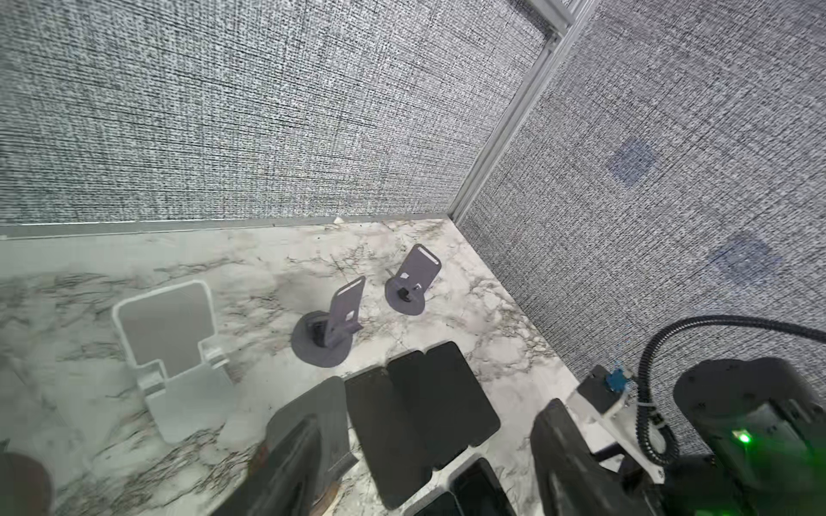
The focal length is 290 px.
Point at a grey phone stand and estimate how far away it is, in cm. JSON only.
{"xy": [405, 287], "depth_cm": 50.3}
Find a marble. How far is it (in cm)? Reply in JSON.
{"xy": [121, 482], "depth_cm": 24.8}
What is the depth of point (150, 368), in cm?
26.2
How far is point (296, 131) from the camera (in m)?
0.47
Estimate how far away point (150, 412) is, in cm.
28.3
